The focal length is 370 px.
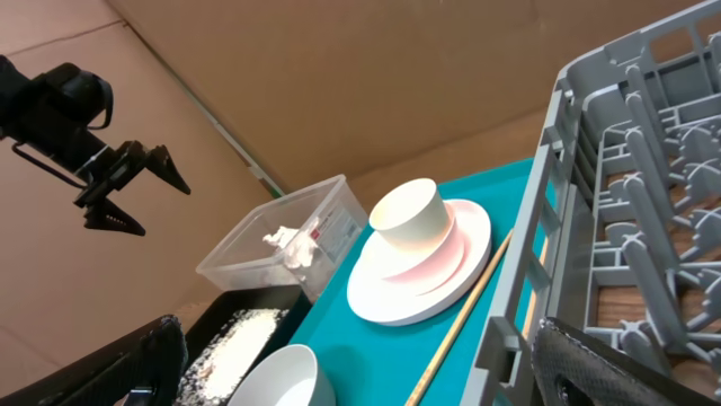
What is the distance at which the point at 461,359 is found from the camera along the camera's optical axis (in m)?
0.298

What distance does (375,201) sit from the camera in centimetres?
69.4

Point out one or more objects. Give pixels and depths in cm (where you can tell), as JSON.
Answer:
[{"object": "bowl", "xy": [276, 379], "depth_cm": 38.5}, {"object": "rack wall", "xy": [541, 226]}, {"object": "stacked plates", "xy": [416, 282], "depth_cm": 36.1}, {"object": "chopstick", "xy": [464, 312], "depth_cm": 32.8}]

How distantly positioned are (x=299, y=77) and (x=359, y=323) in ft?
1.825

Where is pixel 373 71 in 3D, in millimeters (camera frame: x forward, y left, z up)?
(680, -30, 241)

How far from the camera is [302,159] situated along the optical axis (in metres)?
0.961

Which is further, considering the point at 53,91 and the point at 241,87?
the point at 241,87

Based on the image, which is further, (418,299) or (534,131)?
(534,131)

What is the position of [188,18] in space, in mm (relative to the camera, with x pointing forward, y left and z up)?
(830, 386, 418)

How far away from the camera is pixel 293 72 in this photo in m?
0.778

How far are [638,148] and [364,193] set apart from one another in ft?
1.785

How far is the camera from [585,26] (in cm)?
48.1

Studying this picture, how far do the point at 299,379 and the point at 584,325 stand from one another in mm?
277

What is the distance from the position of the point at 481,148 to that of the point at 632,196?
386 mm

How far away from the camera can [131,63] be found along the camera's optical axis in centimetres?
95.4

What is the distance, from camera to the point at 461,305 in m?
0.345

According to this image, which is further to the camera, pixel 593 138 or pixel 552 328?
pixel 593 138

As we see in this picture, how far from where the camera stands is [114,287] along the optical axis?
32.82 inches
